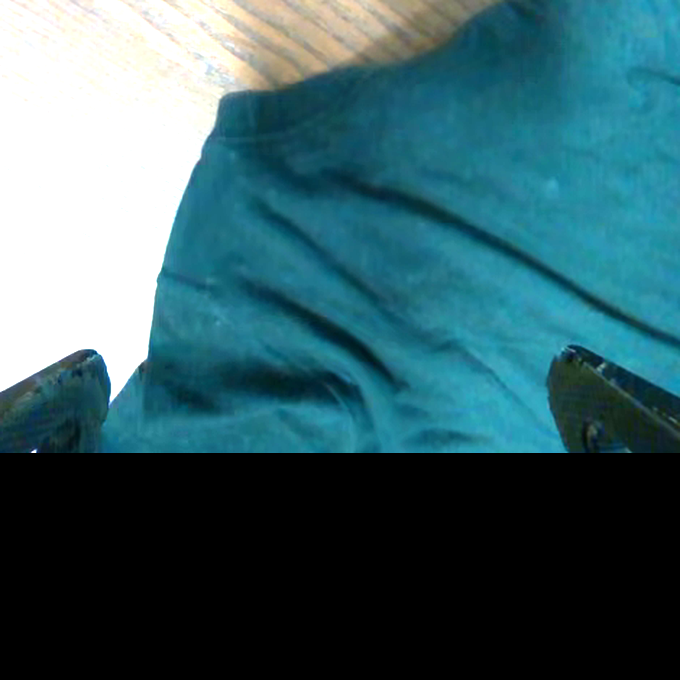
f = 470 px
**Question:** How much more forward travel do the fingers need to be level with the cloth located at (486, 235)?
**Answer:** around 0.140 metres

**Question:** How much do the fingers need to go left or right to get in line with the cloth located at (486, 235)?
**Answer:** right: 0.081 metres

